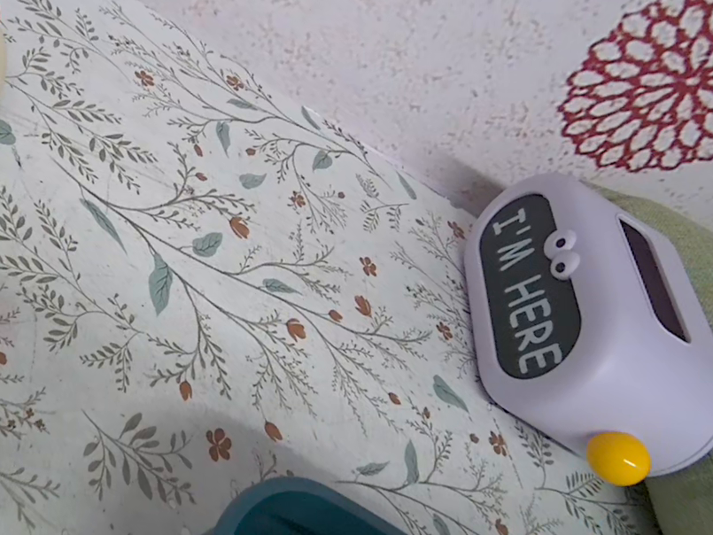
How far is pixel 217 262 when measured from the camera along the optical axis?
0.365 m

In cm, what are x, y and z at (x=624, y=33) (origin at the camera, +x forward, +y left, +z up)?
(57.0, -18.4, 16.6)

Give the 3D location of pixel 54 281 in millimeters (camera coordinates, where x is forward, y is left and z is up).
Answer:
(273, 149, -6)

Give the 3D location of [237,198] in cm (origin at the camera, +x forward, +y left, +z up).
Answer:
(40.9, 8.1, 4.4)

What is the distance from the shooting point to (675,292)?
0.512m

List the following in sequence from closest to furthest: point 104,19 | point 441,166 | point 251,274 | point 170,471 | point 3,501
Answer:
1. point 3,501
2. point 170,471
3. point 251,274
4. point 104,19
5. point 441,166

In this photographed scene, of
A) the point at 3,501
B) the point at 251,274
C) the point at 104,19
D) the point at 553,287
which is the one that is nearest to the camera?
the point at 3,501

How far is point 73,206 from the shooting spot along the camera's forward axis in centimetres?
30.5

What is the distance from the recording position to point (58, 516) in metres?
0.220

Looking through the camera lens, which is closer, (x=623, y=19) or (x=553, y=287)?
(x=553, y=287)

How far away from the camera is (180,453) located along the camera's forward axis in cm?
27.9

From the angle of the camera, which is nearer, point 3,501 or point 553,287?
point 3,501

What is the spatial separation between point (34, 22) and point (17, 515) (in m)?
0.303

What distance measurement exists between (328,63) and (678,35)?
0.250 meters

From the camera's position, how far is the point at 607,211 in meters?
0.521

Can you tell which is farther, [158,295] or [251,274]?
[251,274]

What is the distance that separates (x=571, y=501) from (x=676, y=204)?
319mm

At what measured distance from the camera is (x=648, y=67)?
59.4cm

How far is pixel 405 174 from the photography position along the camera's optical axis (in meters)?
0.593

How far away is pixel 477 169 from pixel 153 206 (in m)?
0.376

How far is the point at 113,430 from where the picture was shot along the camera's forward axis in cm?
25.8

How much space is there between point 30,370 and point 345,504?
0.146 meters

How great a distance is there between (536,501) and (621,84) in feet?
1.072
